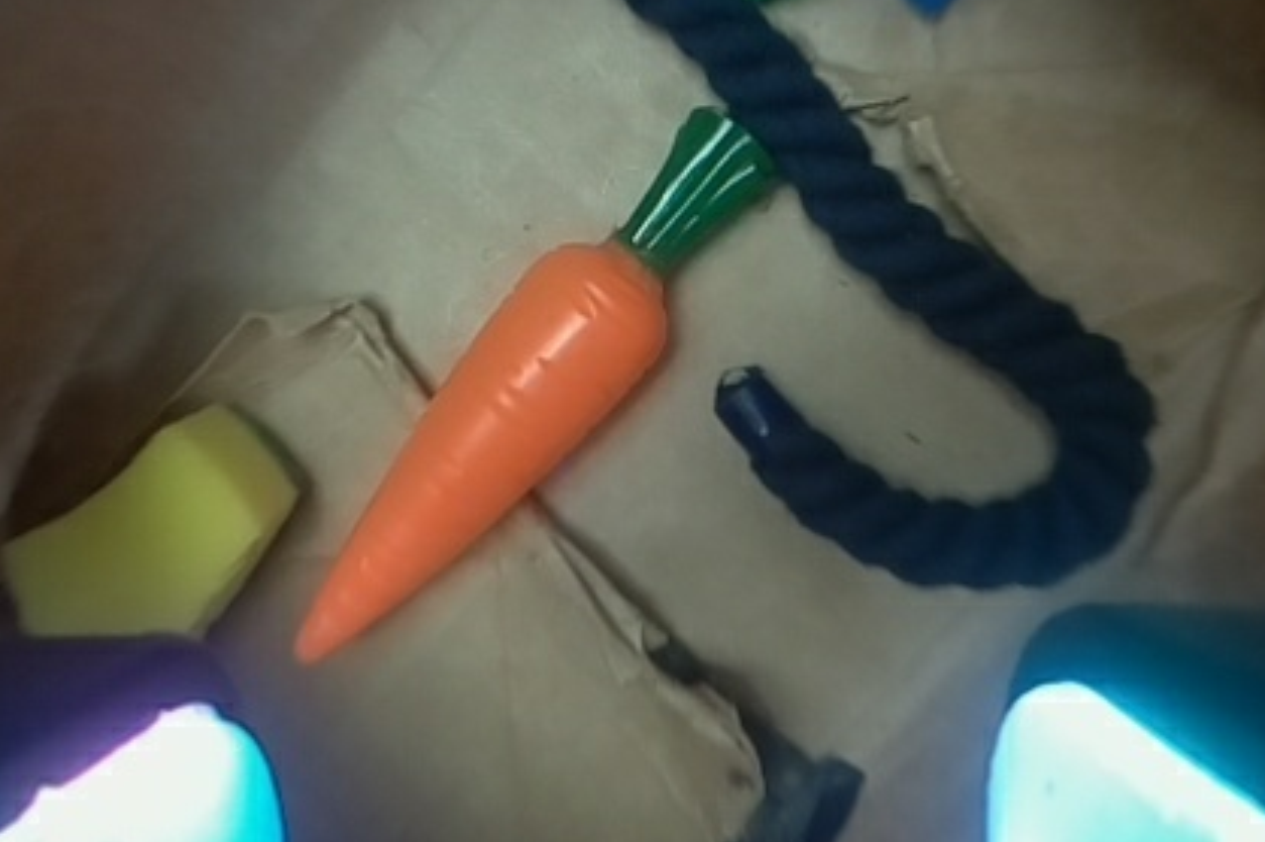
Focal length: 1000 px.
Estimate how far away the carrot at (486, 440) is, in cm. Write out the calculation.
Physical size ≈ 12.6 cm
Endpoints: (300, 658), (747, 136)
Size in pixels = √((747 − 300)² + (658 − 136)²) = 687 px
Distance from the camera = focal length × physical size ÷ size in pixels = 1000 × 12.6 ÷ 687 = 18.3 cm
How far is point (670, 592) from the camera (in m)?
0.202
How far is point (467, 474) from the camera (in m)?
0.180
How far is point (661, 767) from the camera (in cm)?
19.8
